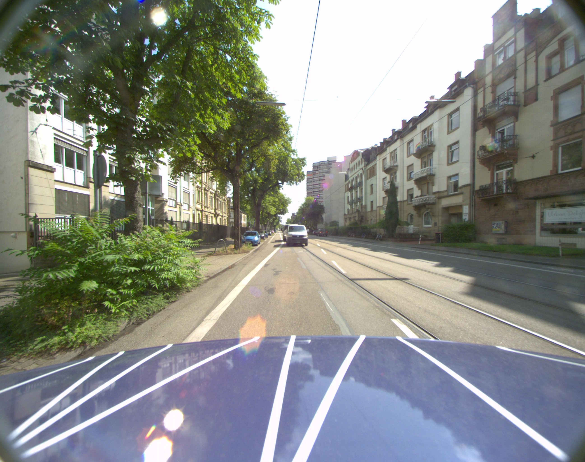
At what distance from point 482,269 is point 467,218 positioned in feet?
51.8

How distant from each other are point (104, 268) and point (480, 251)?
18.6m

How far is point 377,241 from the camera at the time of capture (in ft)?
89.0

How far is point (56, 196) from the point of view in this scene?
1197 centimetres

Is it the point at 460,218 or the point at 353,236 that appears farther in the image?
the point at 353,236

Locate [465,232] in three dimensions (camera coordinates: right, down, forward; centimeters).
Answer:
(1629, -8, 1946)

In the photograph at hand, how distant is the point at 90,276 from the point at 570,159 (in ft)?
88.6

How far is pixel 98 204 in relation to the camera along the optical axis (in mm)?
14668

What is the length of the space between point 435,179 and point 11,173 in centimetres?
3539

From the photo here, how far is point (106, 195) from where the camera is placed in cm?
1528

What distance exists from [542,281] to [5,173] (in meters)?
25.3

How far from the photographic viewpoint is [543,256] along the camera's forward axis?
10.7 metres

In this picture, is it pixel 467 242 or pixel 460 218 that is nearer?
pixel 467 242

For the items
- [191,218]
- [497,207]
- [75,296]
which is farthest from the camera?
[191,218]

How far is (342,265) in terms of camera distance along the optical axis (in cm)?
920

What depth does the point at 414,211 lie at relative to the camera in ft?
96.3

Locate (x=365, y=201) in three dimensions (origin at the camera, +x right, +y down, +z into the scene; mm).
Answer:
(15597, -6969, 44761)

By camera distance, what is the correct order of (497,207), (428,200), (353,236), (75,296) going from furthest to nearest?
(353,236) > (428,200) > (497,207) > (75,296)

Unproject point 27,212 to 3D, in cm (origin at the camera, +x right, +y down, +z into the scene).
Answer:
(-1372, -105, 1059)

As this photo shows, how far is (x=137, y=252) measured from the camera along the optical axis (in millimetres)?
3965

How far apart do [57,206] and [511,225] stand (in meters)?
32.1

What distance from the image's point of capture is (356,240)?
96.4ft

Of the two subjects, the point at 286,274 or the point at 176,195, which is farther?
the point at 176,195
